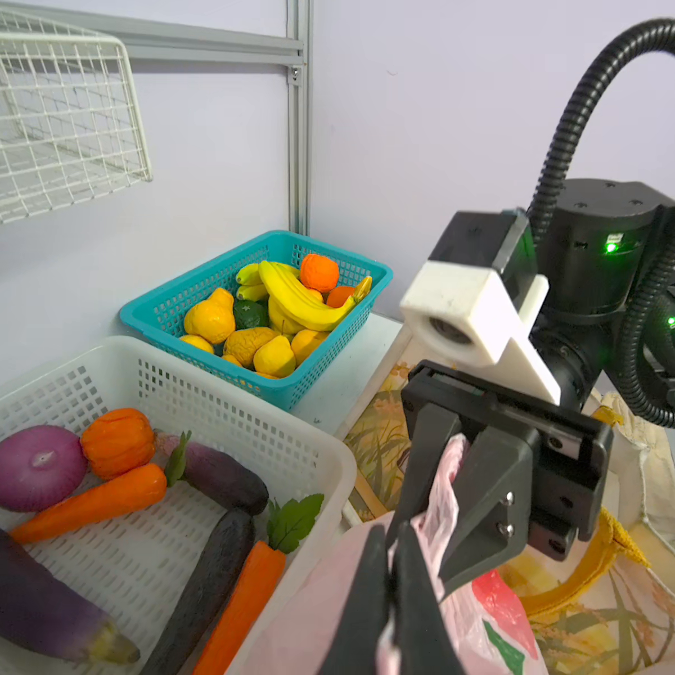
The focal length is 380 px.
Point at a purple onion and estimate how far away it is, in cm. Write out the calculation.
Position in the image: (35, 467)
Endpoints: (19, 431), (46, 508)
Apparent size = √((46 - 19)² + (508 - 431)²) = 82 px
True size ≈ 7.2 cm
Depth = focal length × true size / apparent size = 380 × 7.2 / 82 = 33.4 cm
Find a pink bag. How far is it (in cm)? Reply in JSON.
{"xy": [489, 629], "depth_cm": 18.1}
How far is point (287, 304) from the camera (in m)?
0.581
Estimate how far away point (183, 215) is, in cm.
53.8
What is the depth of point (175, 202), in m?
0.519
